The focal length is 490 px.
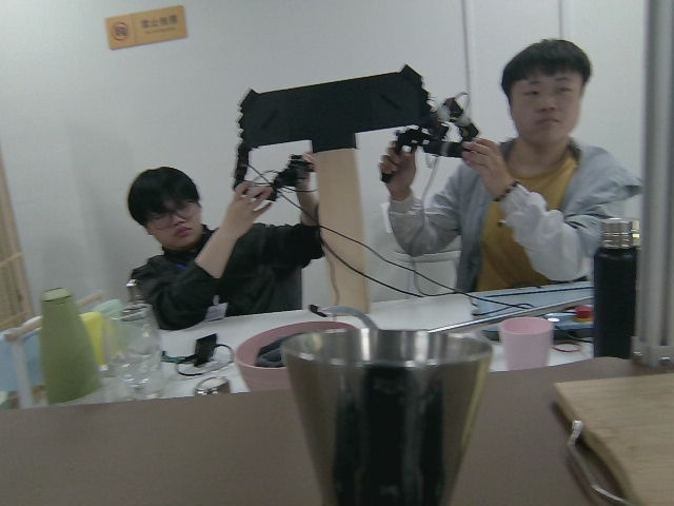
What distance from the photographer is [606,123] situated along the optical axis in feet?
7.518

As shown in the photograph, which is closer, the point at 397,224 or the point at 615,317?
the point at 615,317

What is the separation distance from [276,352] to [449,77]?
195.8 centimetres

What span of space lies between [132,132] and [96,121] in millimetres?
191

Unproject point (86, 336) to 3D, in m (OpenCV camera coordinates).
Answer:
(-0.353, 0.114, 0.689)

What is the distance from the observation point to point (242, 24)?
232.7cm

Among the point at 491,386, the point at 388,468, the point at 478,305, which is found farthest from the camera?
the point at 478,305

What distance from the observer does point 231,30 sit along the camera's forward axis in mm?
2336

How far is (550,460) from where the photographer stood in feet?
1.290

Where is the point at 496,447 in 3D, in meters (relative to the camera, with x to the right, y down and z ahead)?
(0.136, 0.165, 0.420)

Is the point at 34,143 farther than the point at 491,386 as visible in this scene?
Yes

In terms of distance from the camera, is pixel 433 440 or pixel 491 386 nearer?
pixel 433 440

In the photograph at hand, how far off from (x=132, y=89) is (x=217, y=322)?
5.420 feet

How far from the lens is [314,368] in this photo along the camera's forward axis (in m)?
0.190

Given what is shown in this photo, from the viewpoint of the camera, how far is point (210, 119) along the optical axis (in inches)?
94.96

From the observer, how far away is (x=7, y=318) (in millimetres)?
1744

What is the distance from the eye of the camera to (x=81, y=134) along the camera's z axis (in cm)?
246.9

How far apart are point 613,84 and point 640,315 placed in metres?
2.161

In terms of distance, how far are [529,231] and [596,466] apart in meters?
0.802

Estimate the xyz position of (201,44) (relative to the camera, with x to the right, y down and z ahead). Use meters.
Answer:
(-0.655, -1.015, 2.357)

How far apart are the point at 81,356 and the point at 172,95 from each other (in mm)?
2018

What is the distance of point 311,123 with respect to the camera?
110.7 cm

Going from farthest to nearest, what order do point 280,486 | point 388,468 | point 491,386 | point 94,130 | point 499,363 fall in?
point 94,130 → point 499,363 → point 491,386 → point 280,486 → point 388,468
